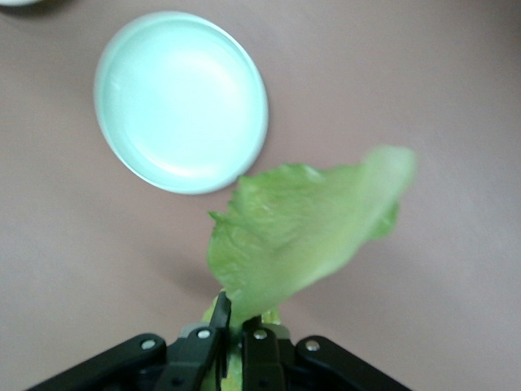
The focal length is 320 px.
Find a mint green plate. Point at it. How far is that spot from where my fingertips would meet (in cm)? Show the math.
Where the fingertips would meet: at (241, 311), depth ≈ 16.4 cm
Mint green plate: at (181, 101), depth ≈ 37.9 cm
Forward = object depth - fingertip depth = 37.9 - 16.4 = 21.5 cm
Right of the fingertips ≈ -8.6 cm
Down from the fingertips ≈ -17.5 cm
Distance = √(forward² + right² + down²) = √(21.5² + (-8.6)² + (-17.5)²) = 29.0 cm
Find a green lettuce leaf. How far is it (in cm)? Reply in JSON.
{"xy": [297, 220], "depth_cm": 15.0}
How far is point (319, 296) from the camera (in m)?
0.46
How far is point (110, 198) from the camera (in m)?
0.44
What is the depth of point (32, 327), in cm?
52.3
